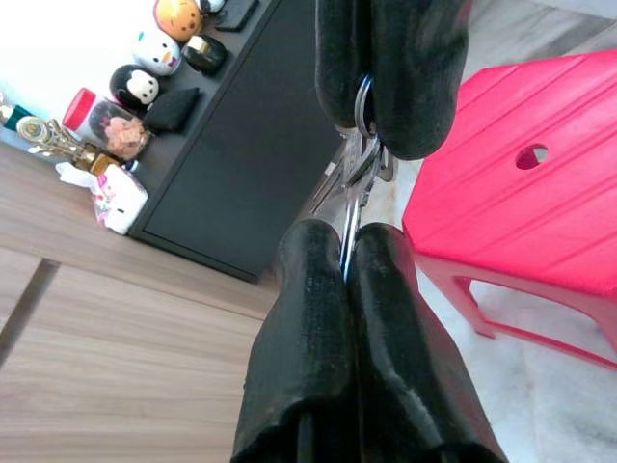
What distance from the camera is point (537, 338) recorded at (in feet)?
2.054

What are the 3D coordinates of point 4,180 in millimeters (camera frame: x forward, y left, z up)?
(691, 550, 91)

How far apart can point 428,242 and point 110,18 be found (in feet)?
3.134

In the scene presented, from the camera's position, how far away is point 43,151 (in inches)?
34.63

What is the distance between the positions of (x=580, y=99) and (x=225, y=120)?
1.981ft

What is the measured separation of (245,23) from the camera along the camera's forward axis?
30.86 inches

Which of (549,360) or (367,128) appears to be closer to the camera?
(367,128)

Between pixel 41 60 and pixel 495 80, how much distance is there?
976mm

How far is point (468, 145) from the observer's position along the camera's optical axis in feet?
1.550

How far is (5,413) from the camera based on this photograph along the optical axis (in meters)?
0.578

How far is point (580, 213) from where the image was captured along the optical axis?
1.186ft

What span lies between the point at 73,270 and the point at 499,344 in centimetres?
76.4

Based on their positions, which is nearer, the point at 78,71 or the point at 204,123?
the point at 204,123

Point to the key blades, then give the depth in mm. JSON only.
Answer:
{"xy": [344, 252], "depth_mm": 89}

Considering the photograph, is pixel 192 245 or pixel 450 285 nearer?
pixel 450 285

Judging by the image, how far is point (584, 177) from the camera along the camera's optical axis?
14.52 inches

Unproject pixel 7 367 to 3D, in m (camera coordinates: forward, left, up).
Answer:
(0.554, 0.436, -0.195)

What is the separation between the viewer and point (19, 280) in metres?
0.521
